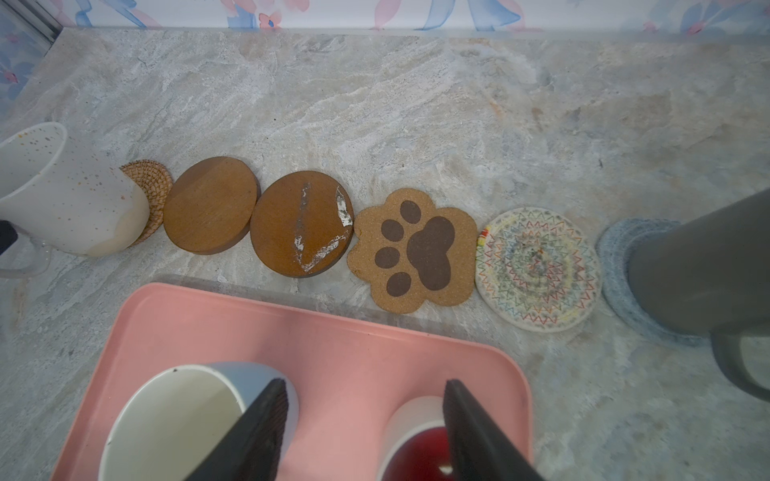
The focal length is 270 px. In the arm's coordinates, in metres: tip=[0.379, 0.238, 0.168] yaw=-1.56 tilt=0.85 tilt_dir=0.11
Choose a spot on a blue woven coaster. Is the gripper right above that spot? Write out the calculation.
Blue woven coaster: pixel (627, 233)
Spot straight below the gripper: (389, 372)
Offset right in the picture ~ 0.220 m
Offset up in the picture ~ 0.112 m
Picture right, in the arm's axes = (cos(yaw), sin(yaw)) = (cos(-1.56), sin(-1.56)) = (0.011, -1.000)
Picture up, in the arm's axes = (-sin(yaw), cos(yaw)) = (1.000, 0.011)
Move = offset right * picture right + offset up * picture up = 0.220 * (0.011, -1.000) + 0.112 * (1.000, 0.011) = (0.114, -0.219) m
Goal = tip + move = (0.379, 0.238) + (0.114, -0.219) = (0.493, 0.019) m
Distance to move = sqrt(0.114**2 + (-0.219)**2) = 0.247 m
Lined up (within 0.02 m)? 0.247 >= 0.02, so no
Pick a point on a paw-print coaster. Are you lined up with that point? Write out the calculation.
Paw-print coaster: pixel (413, 254)
Spot straight below the gripper: (389, 372)
Offset right in the picture ~ 0.026 m
Offset up in the picture ~ 0.100 m
Picture right, in the arm's axes = (cos(yaw), sin(yaw)) = (cos(-1.56), sin(-1.56)) = (0.011, -1.000)
Picture up, in the arm's axes = (-sin(yaw), cos(yaw)) = (1.000, 0.011)
Move = offset right * picture right + offset up * picture up = 0.026 * (0.011, -1.000) + 0.100 * (1.000, 0.011) = (0.100, -0.025) m
Goal = tip + move = (0.379, 0.238) + (0.100, -0.025) = (0.479, 0.213) m
Distance to move = sqrt(0.100**2 + (-0.025)**2) = 0.103 m
Lined up (within 0.02 m)? 0.103 >= 0.02, so no
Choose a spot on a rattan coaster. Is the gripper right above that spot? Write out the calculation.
Rattan coaster: pixel (148, 172)
Spot straight below the gripper: (389, 372)
Offset right in the picture ~ -0.293 m
Offset up in the picture ~ 0.208 m
Picture right, in the arm's axes = (cos(yaw), sin(yaw)) = (cos(-1.56), sin(-1.56)) = (0.011, -1.000)
Picture up, in the arm's axes = (-sin(yaw), cos(yaw)) = (1.000, 0.011)
Move = offset right * picture right + offset up * picture up = -0.293 * (0.011, -1.000) + 0.208 * (1.000, 0.011) = (0.205, 0.295) m
Goal = tip + move = (0.379, 0.238) + (0.205, 0.295) = (0.584, 0.533) m
Distance to move = sqrt(0.205**2 + 0.295**2) = 0.359 m
Lined up (within 0.02 m)? 0.359 >= 0.02, so no
